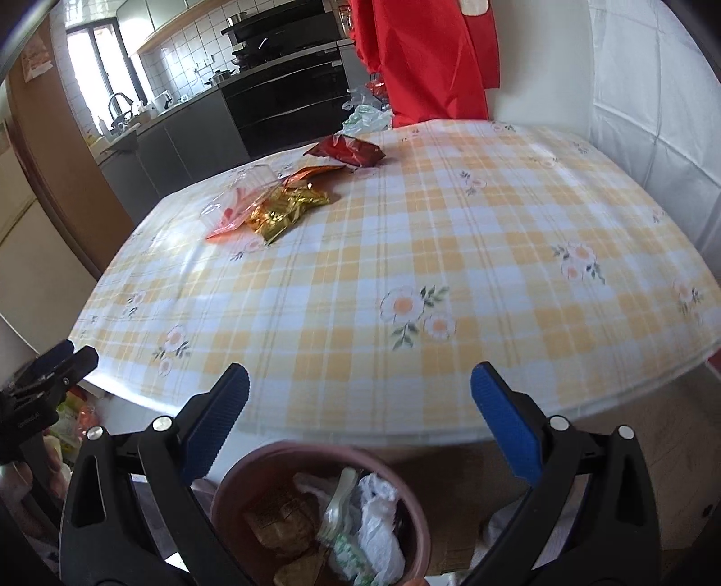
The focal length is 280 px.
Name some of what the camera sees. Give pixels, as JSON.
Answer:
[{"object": "brown bin", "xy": [315, 518]}]

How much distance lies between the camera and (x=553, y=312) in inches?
7.97

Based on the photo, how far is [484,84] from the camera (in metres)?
0.419

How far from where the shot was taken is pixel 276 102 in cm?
159.7

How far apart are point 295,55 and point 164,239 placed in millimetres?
1679

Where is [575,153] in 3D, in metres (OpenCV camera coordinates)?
(0.418, -0.264, 0.373)

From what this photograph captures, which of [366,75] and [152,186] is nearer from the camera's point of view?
[152,186]

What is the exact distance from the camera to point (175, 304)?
319 mm

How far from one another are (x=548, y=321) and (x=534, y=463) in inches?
7.25

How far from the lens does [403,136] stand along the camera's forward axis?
0.507 m

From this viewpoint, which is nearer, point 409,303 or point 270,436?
point 270,436

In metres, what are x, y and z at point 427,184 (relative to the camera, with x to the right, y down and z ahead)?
(0.094, -0.148, 0.366)

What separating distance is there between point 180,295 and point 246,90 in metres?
1.938

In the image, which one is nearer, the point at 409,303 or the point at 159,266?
the point at 409,303

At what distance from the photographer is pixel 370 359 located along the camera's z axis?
0.218 m

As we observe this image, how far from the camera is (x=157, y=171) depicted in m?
1.285

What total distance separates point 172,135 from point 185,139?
0.149 meters

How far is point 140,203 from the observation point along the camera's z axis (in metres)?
1.178
